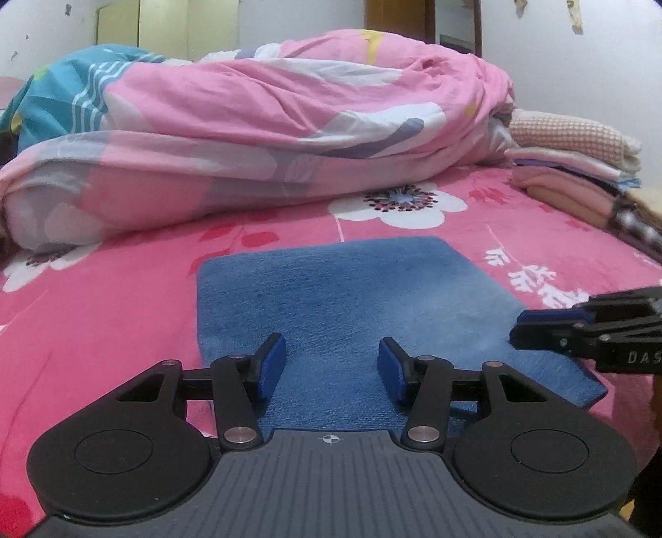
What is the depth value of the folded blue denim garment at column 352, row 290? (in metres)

0.199 meters, roughly.

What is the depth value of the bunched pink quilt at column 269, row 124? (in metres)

0.374 meters, roughly.

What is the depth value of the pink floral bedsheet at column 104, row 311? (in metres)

0.245 meters, roughly.

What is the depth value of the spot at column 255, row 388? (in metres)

0.094 meters, roughly.

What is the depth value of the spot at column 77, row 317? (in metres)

0.231 meters, roughly.

